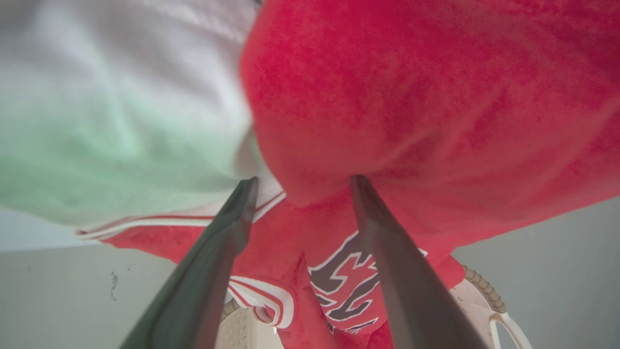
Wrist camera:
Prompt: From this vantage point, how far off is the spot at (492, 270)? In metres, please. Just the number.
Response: 0.386

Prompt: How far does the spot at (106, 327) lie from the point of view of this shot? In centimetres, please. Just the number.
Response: 33.2

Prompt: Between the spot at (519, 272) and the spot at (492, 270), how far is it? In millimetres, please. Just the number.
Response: 48

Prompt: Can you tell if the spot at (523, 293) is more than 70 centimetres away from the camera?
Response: No.

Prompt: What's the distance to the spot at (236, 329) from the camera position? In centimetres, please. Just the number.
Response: 28.8

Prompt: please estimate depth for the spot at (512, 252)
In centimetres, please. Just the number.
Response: 39.3

